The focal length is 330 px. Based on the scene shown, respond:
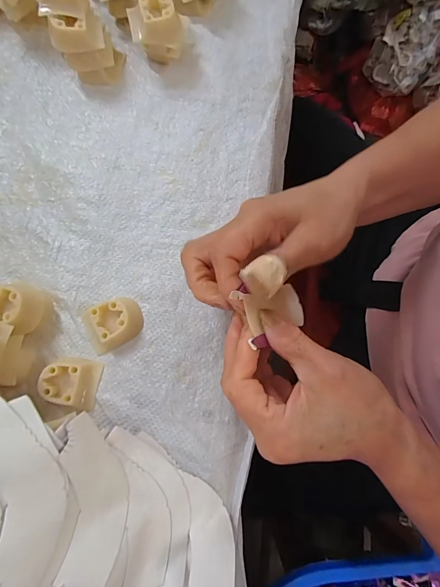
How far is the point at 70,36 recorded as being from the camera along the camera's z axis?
0.304m

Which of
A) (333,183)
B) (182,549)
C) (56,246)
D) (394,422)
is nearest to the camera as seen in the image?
(394,422)

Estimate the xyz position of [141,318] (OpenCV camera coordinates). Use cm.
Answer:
(-6.5, 2.2, 28.2)

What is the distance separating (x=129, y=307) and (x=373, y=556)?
0.579 m

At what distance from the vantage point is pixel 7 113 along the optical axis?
343mm

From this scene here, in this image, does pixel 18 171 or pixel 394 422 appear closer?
pixel 394 422

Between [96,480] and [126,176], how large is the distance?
0.820ft

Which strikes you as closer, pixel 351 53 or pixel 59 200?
pixel 59 200

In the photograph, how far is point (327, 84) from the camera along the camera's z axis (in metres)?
1.124

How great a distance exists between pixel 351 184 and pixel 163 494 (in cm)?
24.7

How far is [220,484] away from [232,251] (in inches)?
6.96

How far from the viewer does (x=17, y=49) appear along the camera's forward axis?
0.358 metres

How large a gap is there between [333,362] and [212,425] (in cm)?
12.0

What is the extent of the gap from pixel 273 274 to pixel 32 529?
0.665 feet

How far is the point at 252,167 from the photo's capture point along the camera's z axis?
0.309 meters

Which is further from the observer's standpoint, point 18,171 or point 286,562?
point 286,562

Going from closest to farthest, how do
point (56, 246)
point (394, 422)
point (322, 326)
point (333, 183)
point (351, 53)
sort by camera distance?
point (394, 422) → point (333, 183) → point (56, 246) → point (322, 326) → point (351, 53)

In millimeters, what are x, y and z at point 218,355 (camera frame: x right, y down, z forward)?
(0, 50, 270)

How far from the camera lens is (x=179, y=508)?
23.9cm

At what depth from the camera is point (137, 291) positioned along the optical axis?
0.949 ft

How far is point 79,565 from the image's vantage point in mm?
203

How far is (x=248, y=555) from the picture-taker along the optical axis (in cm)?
52.3

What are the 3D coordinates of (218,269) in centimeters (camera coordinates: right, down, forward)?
(0.0, -1.4, 19.5)
